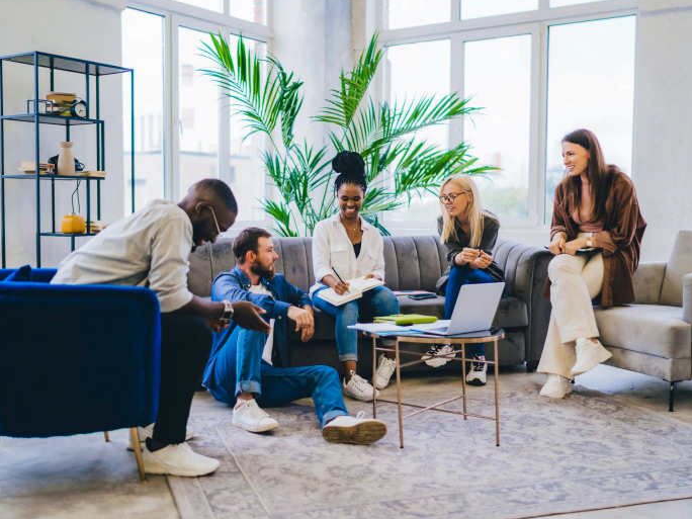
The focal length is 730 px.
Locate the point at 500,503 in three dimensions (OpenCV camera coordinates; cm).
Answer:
(48, 75, 227)

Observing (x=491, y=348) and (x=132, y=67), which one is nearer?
(x=491, y=348)

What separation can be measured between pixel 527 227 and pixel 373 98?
1919mm

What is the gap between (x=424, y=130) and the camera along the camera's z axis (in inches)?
268

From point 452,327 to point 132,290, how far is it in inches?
47.4

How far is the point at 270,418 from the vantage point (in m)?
3.02

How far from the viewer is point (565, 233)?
404 centimetres

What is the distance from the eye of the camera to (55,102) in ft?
14.3

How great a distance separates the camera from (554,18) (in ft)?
20.6

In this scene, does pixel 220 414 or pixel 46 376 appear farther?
pixel 220 414

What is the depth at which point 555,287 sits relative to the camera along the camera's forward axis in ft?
12.5

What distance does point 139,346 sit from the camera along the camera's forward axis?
229 cm

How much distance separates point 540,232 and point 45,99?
4.05m

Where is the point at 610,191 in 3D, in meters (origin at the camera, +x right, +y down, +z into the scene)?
(1.37, -0.35, 3.86)

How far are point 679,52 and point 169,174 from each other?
4.10 meters

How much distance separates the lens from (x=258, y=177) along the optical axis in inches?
271

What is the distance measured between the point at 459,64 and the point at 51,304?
5304 millimetres

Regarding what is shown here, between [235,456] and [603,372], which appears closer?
[235,456]

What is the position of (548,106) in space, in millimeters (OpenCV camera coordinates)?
(1759, -1326, 6439)

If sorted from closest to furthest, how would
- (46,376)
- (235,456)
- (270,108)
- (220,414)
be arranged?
1. (46,376)
2. (235,456)
3. (220,414)
4. (270,108)

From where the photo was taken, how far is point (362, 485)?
241cm

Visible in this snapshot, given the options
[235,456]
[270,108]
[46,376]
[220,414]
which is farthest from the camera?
[270,108]

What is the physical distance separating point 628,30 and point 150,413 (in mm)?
5316
